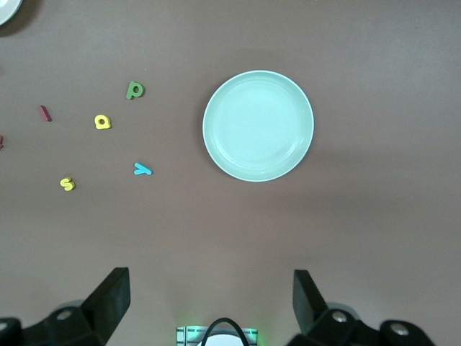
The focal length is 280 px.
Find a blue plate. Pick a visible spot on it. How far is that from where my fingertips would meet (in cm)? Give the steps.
Where the fingertips would meet: pixel (213, 275), depth ≈ 16.4 cm
Blue plate: pixel (258, 119), depth ≈ 51.2 cm
Ahead = object depth - fingertip depth = 51.2 - 16.4 = 34.8 cm
Right of the fingertips ≈ 5.8 cm
Down from the fingertips ≈ -16.0 cm
Total distance = √(ahead² + right² + down²) = √(34.8² + 5.8² + (-16.0)²) = 38.7 cm
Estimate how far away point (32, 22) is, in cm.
45.8
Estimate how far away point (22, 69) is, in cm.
47.9
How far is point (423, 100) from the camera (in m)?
0.513
